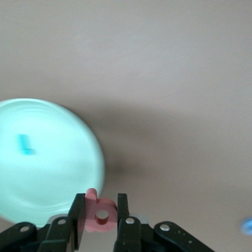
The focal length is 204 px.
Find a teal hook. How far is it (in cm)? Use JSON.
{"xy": [23, 144], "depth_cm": 30.2}
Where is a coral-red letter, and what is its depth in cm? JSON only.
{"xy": [100, 214], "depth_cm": 15.9}
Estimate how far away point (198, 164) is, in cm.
30.0
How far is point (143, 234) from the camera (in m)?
0.111
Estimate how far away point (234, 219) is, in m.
0.316
